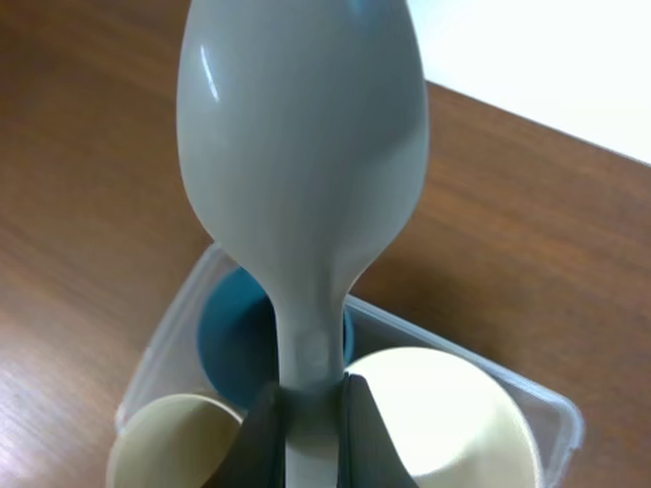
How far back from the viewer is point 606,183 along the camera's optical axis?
0.467 metres

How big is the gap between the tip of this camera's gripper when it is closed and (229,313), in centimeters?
19.8

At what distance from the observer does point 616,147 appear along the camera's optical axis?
470mm

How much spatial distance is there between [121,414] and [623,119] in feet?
1.894

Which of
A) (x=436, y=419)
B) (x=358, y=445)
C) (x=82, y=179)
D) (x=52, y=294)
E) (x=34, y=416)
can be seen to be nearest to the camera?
(x=358, y=445)

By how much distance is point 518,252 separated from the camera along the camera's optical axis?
455 millimetres

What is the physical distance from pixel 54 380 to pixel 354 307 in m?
0.335

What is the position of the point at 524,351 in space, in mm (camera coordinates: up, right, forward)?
(-102, 187, 428)

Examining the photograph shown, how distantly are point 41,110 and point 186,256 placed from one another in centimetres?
30.5

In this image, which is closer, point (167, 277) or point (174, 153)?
point (167, 277)

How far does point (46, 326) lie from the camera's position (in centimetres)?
47.6

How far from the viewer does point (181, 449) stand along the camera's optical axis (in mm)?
293

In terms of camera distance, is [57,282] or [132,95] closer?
[57,282]

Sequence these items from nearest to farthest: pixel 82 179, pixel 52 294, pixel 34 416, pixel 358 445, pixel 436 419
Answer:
1. pixel 358 445
2. pixel 436 419
3. pixel 34 416
4. pixel 52 294
5. pixel 82 179

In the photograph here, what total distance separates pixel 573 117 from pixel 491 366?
0.266 m

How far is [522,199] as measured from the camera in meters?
0.470

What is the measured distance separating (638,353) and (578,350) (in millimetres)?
51

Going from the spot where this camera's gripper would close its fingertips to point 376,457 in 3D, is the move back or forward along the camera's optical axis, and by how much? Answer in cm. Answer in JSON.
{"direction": "back", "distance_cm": 3.2}

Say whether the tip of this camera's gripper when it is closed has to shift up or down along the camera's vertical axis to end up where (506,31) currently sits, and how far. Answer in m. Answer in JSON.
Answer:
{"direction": "up", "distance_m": 0.227}

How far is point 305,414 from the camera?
3.65 inches

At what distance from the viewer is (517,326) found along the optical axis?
435mm

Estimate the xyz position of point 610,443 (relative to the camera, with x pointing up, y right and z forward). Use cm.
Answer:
(-17.6, 25.0, 40.1)

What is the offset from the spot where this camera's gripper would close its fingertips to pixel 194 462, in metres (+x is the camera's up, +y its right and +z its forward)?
(-0.122, -0.088, 0.214)

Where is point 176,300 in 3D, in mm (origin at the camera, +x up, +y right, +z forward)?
(-61, -163, 471)

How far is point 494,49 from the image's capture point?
1.420 feet

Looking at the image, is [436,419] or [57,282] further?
[57,282]

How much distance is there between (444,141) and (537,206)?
0.390ft
